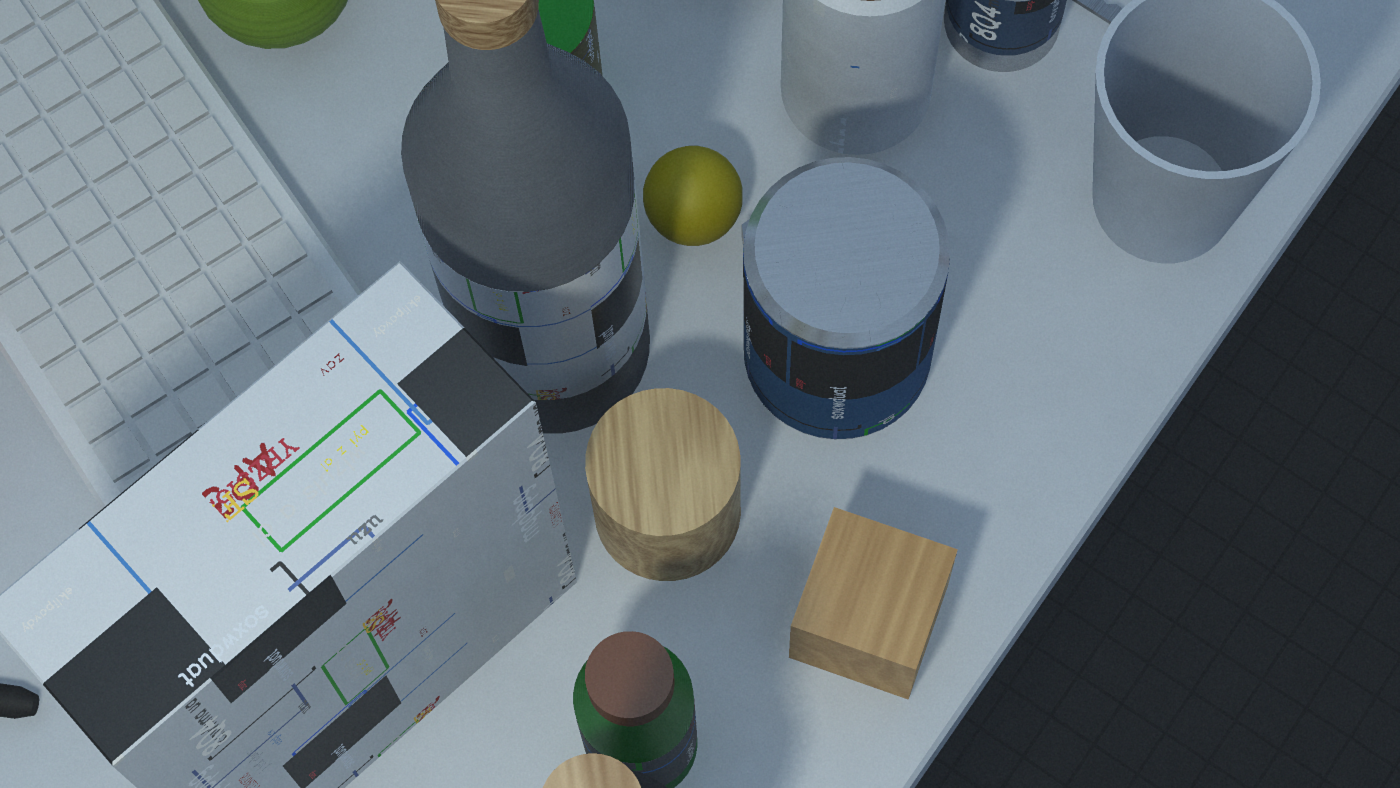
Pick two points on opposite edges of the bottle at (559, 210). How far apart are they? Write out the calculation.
Actual size ≈ 7.4 cm
Opposite edges: (419, 225), (636, 202)
Size in pixels = sqrt((636 - 419)^2 + (225 - 202)^2) = 218 px
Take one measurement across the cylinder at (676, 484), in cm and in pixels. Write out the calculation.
Actual size ≈ 5.6 cm
Opposite edges: (588, 484), (740, 484)
Size in pixels = 740 - 588 = 152 px
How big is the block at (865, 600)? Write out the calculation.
Actual size ≈ 4.9 cm
Opposite edges: (807, 580), (933, 624)
Size in pixels = sqrt((933 - 807)^2 + (624 - 580)^2) = 133 px
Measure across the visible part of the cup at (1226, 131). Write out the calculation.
Actual size ≈ 7.6 cm
Opposite edges: (1094, 128), (1304, 134)
Size in pixels = sqrt((1304 - 1094)^2 + (134 - 128)^2) = 210 px
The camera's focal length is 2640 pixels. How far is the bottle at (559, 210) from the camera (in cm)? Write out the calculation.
Depth = focal length * actual size / size in pixels = 2640 * 7.4 / 218 = 89.6 cm
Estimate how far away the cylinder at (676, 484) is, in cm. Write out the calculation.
Depth = focal length * actual size / size in pixels = 2640 * 5.6 / 152 = 97.3 cm
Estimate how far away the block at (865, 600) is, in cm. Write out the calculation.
Depth = focal length * actual size / size in pixels = 2640 * 4.9 / 133 = 97.3 cm
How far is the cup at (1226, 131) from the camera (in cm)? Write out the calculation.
Depth = focal length * actual size / size in pixels = 2640 * 7.6 / 210 = 95.5 cm
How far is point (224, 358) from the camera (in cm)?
103.1
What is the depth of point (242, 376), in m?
1.027
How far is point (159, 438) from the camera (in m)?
1.019
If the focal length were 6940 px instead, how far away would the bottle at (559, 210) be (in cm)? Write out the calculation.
Depth = focal length * actual size / size in pixels = 6940 * 7.4 / 218 = 235.6 cm
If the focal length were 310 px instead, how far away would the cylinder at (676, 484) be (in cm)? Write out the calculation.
Depth = focal length * actual size / size in pixels = 310 * 5.6 / 152 = 11.4 cm
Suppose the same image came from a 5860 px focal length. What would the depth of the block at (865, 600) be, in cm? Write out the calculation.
Depth = focal length * actual size / size in pixels = 5860 * 4.9 / 133 = 215.9 cm
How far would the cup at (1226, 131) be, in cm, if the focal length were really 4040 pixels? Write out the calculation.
Depth = focal length * actual size / size in pixels = 4040 * 7.6 / 210 = 146.2 cm
